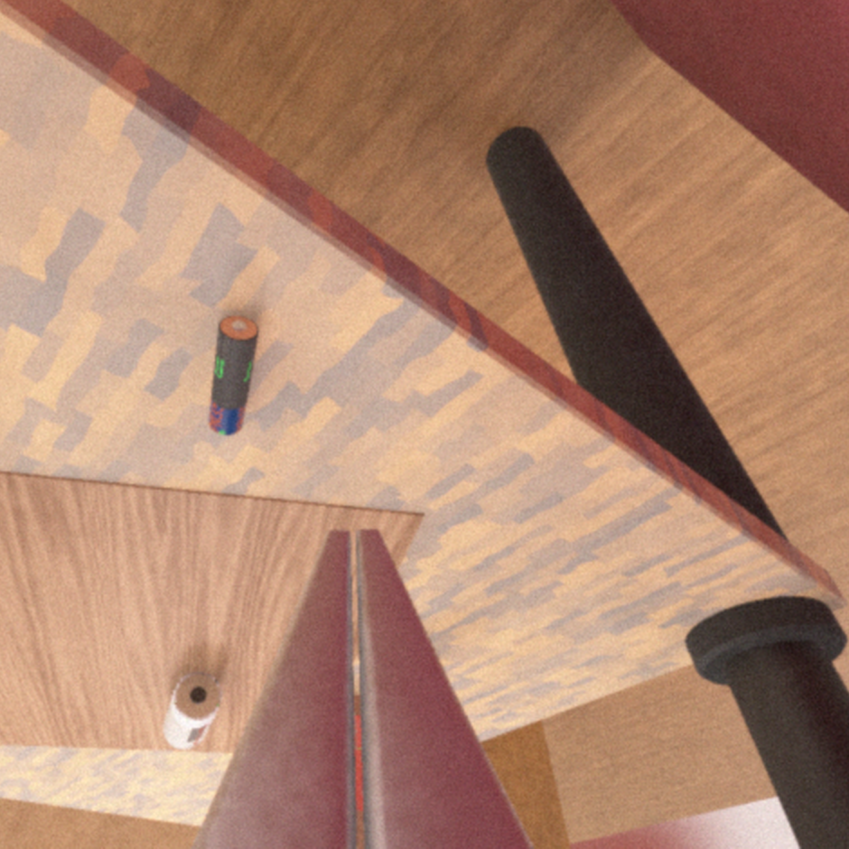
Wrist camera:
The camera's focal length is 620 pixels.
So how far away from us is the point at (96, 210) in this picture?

19.7 cm

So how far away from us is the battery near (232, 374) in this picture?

22.9 cm

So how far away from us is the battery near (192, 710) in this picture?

42.4 cm

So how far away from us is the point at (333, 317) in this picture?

22.9 cm

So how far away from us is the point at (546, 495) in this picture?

30.9 cm

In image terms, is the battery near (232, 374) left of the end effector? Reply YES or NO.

YES

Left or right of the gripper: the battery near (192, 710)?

Left

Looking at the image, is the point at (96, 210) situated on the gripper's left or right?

Left

